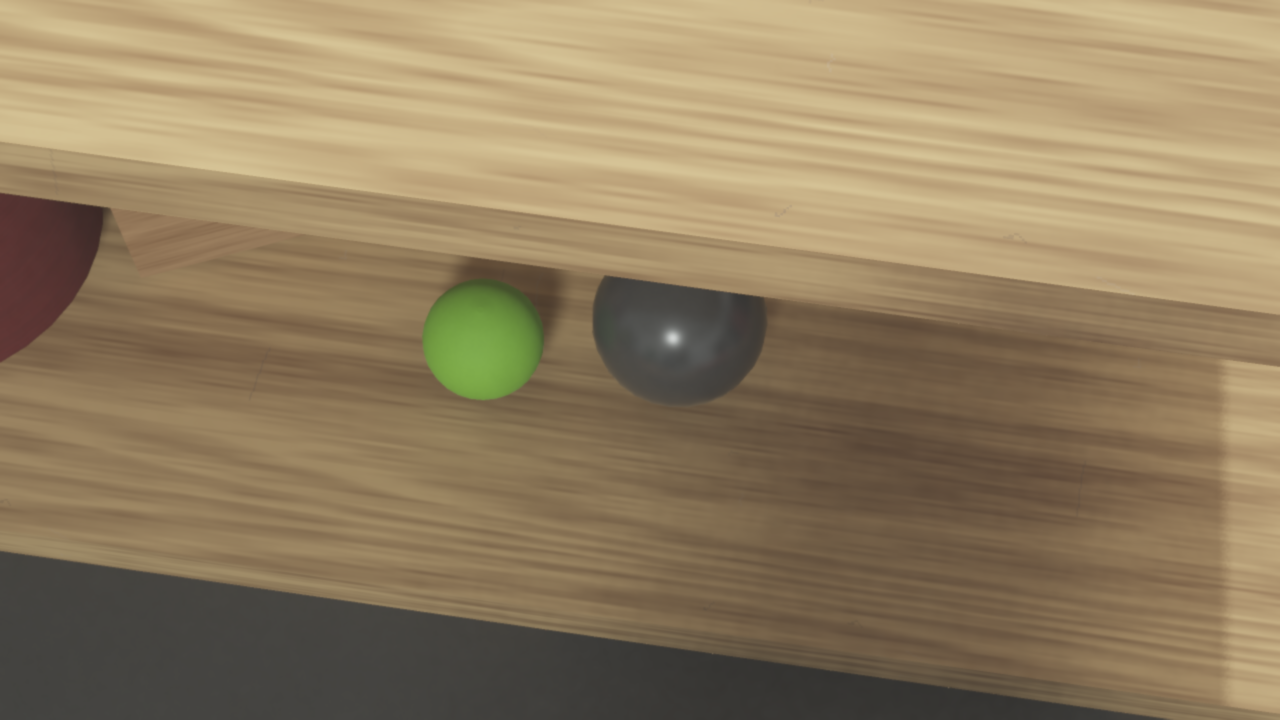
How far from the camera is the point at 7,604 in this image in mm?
409

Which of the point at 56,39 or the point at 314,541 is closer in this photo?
the point at 56,39

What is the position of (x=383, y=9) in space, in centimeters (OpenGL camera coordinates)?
(-3.8, 5.2, -26.6)

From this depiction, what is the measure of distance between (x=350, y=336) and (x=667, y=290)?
8.4cm

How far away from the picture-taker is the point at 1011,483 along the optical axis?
1.360ft

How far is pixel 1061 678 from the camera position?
0.39 metres

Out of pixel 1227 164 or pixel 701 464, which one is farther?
pixel 701 464

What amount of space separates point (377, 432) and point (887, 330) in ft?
0.40

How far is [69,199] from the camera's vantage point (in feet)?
0.87

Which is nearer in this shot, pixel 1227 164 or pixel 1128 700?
pixel 1227 164

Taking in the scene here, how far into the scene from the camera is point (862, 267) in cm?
25.2

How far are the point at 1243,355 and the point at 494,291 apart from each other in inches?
7.42

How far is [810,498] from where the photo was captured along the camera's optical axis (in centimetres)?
41.2

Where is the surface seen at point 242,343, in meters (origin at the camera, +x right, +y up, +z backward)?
(-0.094, 0.004, -0.425)

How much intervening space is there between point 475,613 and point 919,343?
123mm

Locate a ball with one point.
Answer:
(676, 339)

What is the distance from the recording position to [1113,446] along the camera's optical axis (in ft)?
1.38

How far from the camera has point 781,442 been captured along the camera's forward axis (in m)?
0.42
